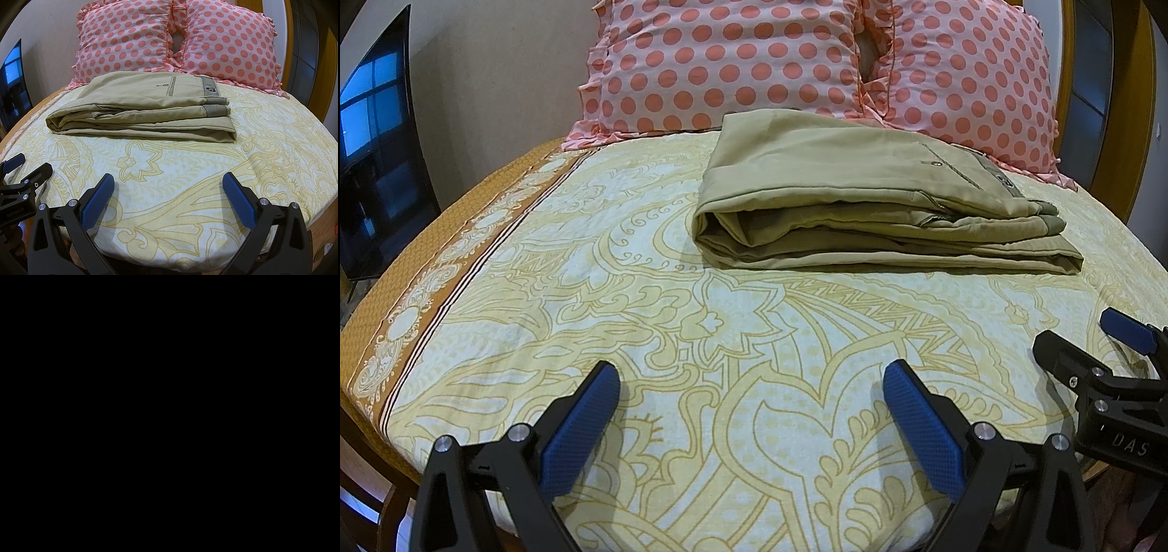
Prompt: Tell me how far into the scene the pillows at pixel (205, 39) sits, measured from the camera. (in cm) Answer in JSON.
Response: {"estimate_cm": 32.4}

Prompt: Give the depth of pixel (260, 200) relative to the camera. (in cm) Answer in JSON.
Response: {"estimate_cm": 6.4}

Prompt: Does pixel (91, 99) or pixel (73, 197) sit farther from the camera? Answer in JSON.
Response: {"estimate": "pixel (91, 99)"}

